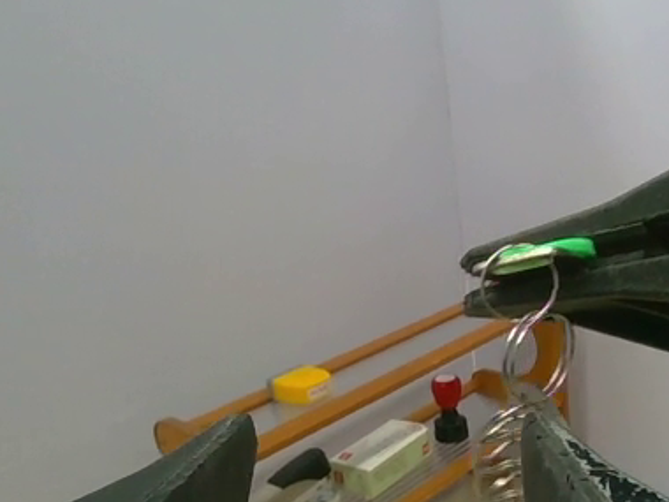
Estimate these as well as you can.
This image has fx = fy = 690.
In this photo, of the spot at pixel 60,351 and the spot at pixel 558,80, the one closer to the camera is the spot at pixel 60,351.
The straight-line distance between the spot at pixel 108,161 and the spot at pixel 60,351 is 17.6 cm.
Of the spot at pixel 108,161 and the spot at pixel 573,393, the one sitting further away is the spot at pixel 573,393.
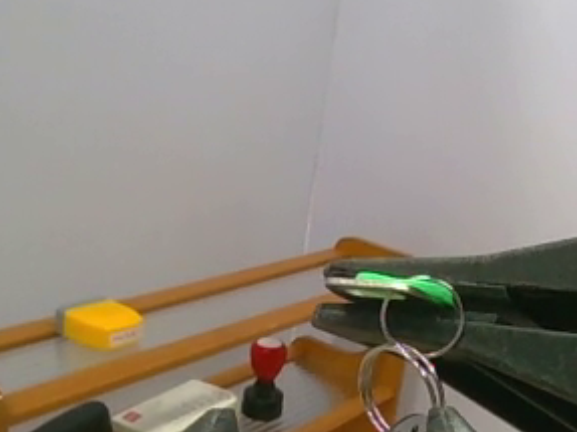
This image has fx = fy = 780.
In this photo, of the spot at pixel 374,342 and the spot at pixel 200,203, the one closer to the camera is the spot at pixel 374,342.
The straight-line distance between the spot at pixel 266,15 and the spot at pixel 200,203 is 20.7 cm.
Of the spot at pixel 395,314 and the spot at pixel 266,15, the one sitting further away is the spot at pixel 266,15.
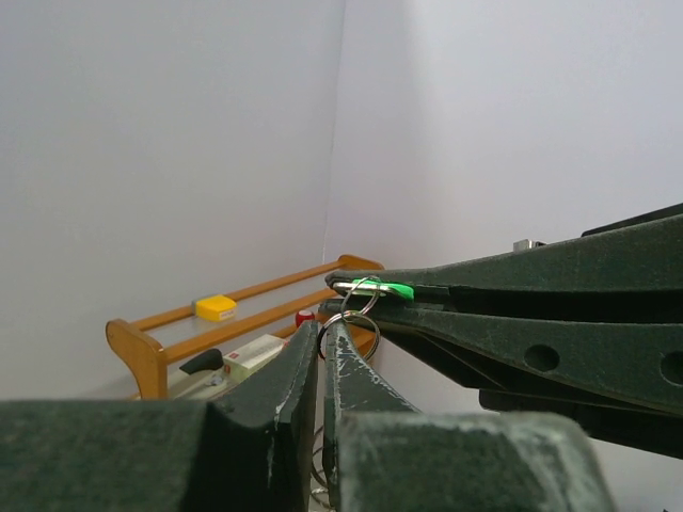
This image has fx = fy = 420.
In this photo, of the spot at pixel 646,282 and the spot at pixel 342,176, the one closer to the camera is the spot at pixel 646,282.
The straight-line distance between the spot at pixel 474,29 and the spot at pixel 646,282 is 75.5 cm.
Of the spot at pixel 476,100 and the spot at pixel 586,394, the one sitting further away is the spot at pixel 476,100.
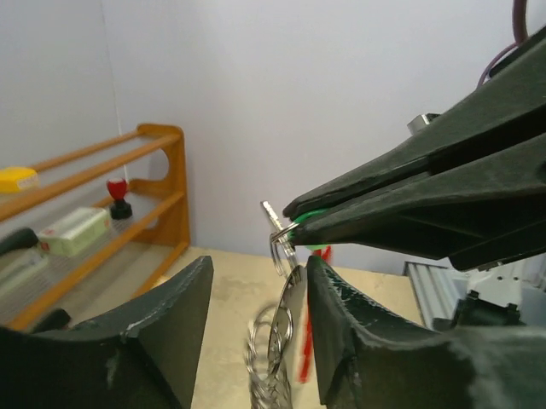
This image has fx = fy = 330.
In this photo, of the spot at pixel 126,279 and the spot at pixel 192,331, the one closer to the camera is the spot at pixel 192,331.
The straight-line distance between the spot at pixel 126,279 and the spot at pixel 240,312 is 26.7 cm.
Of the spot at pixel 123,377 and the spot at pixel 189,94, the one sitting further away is the spot at pixel 189,94.
